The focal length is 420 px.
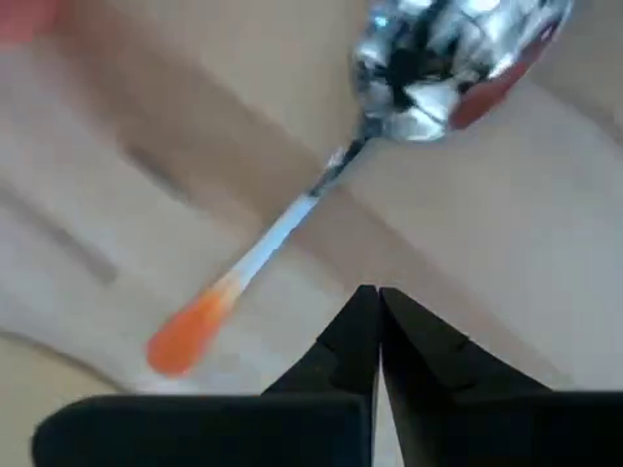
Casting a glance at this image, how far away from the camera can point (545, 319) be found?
0.145 metres

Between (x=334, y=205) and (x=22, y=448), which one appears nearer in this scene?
(x=334, y=205)

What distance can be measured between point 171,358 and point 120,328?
1.04 inches

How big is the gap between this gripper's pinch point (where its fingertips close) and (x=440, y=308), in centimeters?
5.5

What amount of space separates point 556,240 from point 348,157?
74mm

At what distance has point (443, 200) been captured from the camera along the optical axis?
5.47 inches

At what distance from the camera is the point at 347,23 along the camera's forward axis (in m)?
0.127

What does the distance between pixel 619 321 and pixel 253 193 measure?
136 millimetres

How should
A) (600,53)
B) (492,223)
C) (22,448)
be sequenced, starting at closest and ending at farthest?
(600,53) → (492,223) → (22,448)

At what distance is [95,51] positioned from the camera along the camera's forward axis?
0.490 ft

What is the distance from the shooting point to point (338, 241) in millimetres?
154

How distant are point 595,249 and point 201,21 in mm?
147

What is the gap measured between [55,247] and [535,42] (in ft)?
0.629

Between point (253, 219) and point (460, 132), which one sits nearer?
point (460, 132)

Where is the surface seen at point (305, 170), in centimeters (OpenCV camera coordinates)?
(-0.2, -2.2, 14.7)

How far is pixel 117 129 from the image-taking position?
0.158 m

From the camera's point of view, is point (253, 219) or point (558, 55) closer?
point (558, 55)

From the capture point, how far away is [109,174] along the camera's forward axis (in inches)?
6.53

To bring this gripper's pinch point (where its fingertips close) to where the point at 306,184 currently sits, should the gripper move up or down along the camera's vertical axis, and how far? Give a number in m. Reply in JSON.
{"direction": "up", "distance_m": 0.036}

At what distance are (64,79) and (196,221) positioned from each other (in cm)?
6.7

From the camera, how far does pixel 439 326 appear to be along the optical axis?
81 mm

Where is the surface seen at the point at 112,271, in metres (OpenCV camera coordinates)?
(-0.083, 0.016, 0.183)

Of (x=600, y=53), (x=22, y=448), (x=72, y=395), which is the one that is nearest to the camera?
(x=600, y=53)

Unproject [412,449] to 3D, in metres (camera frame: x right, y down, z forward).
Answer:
(0.019, 0.040, 0.078)

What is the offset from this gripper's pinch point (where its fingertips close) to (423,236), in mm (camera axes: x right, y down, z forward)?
(21, -18, 37)

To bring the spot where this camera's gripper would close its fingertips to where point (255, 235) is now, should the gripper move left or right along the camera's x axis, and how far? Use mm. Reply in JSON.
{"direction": "left", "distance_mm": 39}

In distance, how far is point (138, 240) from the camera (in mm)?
174
